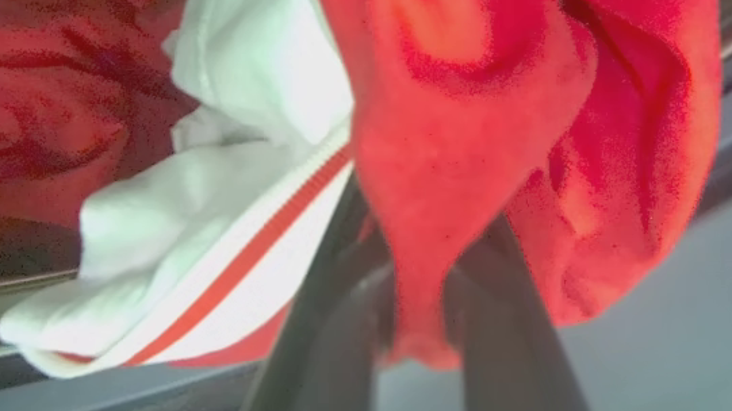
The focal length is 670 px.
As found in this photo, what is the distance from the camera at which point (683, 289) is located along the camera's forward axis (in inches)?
6.47

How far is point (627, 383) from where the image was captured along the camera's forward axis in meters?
0.168

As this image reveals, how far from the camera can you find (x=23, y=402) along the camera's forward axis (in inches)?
7.00

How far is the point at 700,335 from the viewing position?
161 millimetres

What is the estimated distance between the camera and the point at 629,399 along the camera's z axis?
0.167 metres
